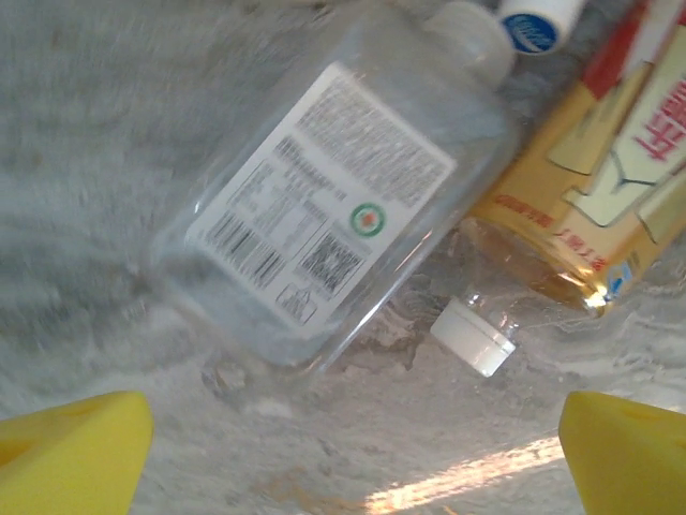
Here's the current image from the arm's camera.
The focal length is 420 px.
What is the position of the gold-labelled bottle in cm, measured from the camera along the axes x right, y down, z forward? [8.4, -1.8, 13.8]
